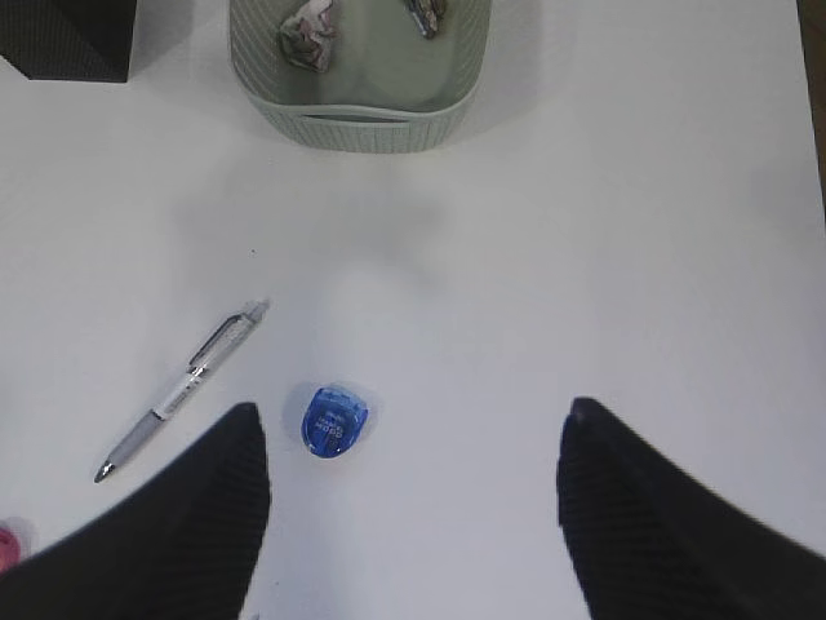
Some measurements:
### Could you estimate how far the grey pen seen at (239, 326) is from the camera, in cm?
41.8 centimeters

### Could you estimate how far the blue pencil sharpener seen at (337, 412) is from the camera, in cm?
39.9 centimeters

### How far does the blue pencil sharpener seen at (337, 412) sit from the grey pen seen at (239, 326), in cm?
8.8 centimeters

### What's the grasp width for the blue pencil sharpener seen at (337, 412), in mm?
35 millimeters

